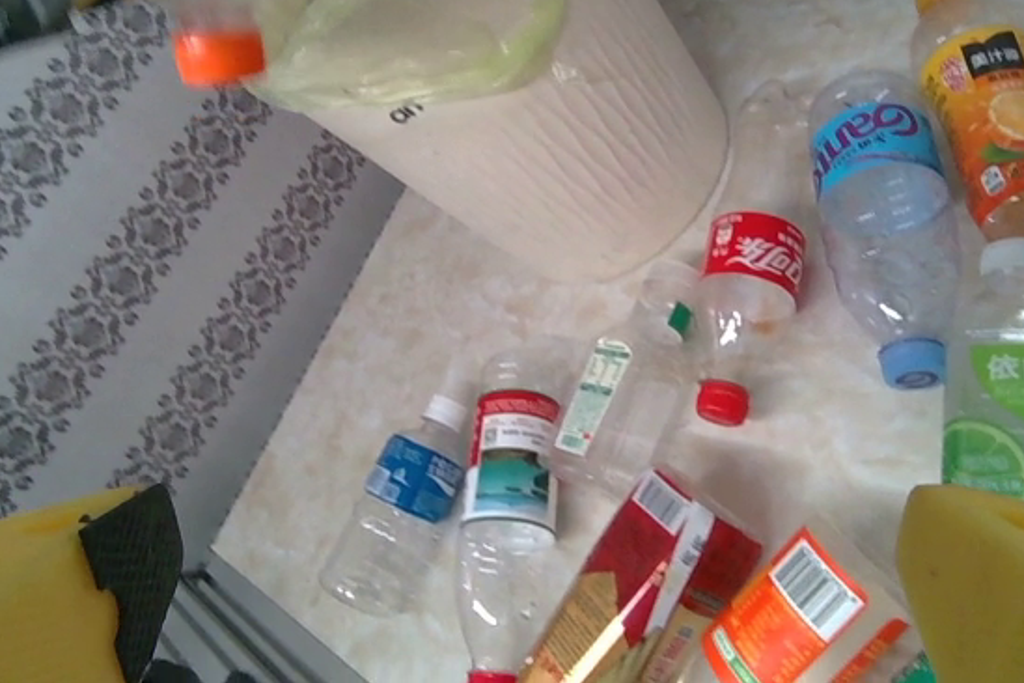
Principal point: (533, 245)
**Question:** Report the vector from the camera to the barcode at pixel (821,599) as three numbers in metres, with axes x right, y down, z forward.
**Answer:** (0.125, 0.154, 0.315)

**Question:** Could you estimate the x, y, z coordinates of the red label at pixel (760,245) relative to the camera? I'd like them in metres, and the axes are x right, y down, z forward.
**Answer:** (0.137, 0.000, 0.445)

